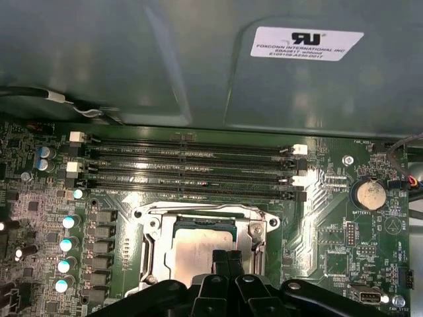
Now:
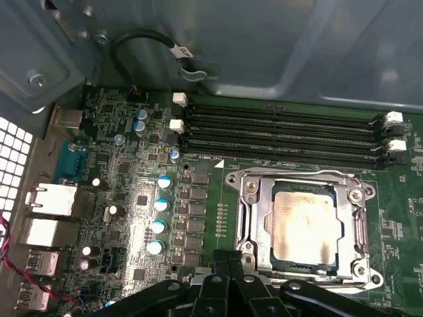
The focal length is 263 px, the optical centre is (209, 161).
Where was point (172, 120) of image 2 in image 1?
[68, 162]
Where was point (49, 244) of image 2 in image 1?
out of view
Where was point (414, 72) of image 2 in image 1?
[308, 113]
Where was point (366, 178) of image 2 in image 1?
[273, 208]
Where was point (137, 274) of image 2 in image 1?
[50, 307]
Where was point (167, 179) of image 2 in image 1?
[71, 220]
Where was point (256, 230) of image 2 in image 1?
[157, 265]
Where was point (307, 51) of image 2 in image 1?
[187, 99]
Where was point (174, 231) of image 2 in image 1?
[84, 266]
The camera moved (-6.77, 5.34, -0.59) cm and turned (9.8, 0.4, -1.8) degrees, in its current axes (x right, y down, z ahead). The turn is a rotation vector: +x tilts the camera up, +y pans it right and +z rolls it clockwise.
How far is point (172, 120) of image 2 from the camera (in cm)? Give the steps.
Same point in image 1: (68, 162)
Lens distortion: small
Corrected for the turn = (68, 162) rotated by (-9.8, -0.4, 1.8) degrees = (63, 203)
Shift in x = 63 - 172 = -109 px
Pixels from centre = 63 - 209 = -146 px
Depth = (focal length × move right - pixels from centre × move ahead) / shift = (263 × (-6.77) - (-146) × (-0.59)) / (-109) = (-1780.51 - 86.14) / (-109) = -1866.65 / (-109) = 17.1 cm
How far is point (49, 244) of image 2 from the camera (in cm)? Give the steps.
Same point in image 1: out of view, so can't triangulate
Estimated depth ≈ 14.0 cm
